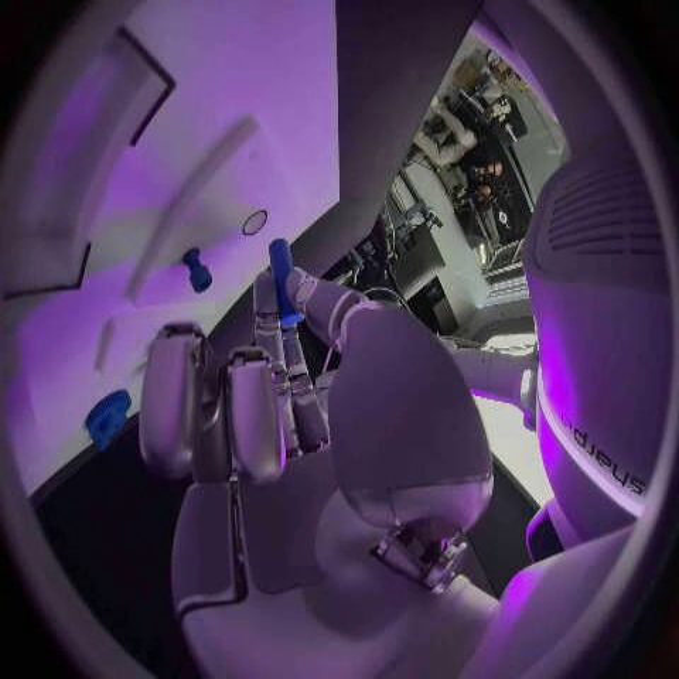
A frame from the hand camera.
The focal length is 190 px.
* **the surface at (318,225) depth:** 24.2 centimeters
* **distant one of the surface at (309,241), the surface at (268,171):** the surface at (309,241)
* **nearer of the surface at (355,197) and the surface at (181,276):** the surface at (181,276)
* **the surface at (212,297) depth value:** 17.2 centimeters
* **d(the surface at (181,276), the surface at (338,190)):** 17.5 centimeters
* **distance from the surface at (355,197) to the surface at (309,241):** 8.7 centimeters
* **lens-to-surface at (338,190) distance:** 19.4 centimeters
